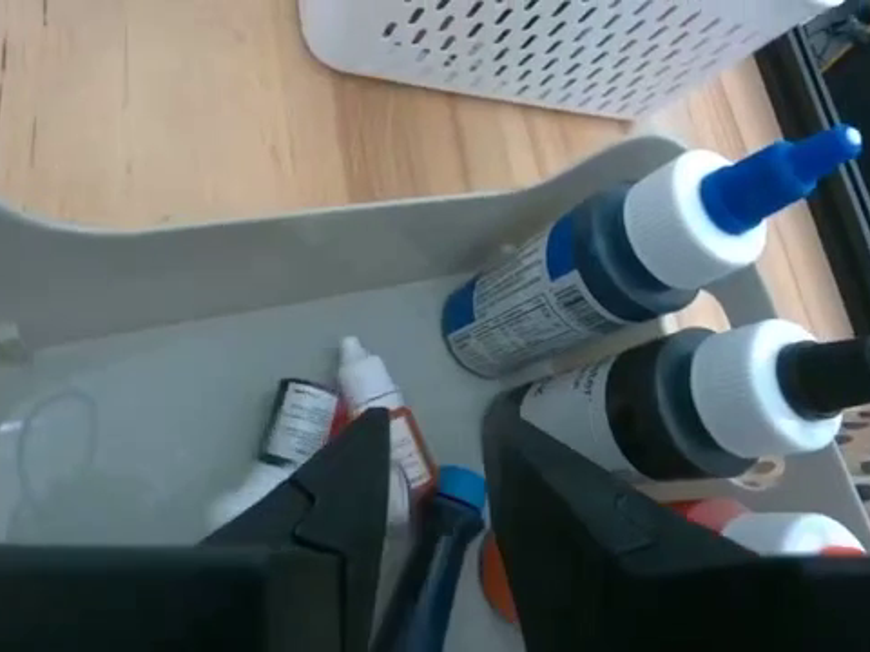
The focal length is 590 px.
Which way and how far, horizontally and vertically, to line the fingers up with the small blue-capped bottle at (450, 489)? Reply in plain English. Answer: For the TCP to aim directly at the small blue-capped bottle at (450, 489), the required in-plane correction is 0.2 in to the right and 1.9 in down.
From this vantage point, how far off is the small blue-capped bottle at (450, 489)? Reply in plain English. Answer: The distance between the lens and the small blue-capped bottle at (450, 489) is 6.7 in.
